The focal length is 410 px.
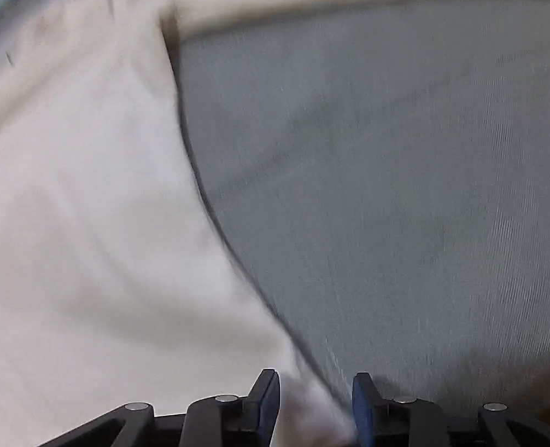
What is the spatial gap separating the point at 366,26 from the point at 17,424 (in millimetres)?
367

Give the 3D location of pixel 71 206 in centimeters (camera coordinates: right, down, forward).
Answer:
(-14.7, -1.7, 27.1)

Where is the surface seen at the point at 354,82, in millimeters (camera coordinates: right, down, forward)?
(48, -91, 250)

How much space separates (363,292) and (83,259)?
17.7cm

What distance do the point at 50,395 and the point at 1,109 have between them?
34.0 centimetres

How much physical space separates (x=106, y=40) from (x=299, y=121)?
25.1 centimetres

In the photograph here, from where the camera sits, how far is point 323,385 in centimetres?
17.6

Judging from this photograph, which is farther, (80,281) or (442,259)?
(80,281)

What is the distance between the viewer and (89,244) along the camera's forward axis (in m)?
0.251

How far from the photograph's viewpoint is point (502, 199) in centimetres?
19.2

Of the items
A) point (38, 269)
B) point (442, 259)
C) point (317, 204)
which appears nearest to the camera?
point (442, 259)

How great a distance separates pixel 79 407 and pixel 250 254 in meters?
0.136

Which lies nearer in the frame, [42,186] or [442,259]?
[442,259]

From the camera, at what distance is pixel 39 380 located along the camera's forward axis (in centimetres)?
21.9

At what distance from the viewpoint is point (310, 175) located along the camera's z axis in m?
0.227

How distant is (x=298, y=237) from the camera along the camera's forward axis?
0.213 m

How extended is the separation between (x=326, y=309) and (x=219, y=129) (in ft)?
0.449

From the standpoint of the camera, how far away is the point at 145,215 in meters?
0.246

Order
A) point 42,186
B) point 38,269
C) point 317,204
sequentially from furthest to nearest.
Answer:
point 42,186
point 38,269
point 317,204

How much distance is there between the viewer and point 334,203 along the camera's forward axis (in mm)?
215

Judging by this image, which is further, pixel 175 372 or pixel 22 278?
pixel 22 278

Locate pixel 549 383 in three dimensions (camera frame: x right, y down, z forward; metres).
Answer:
(0.126, 0.070, 0.147)

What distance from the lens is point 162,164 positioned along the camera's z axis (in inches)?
10.26
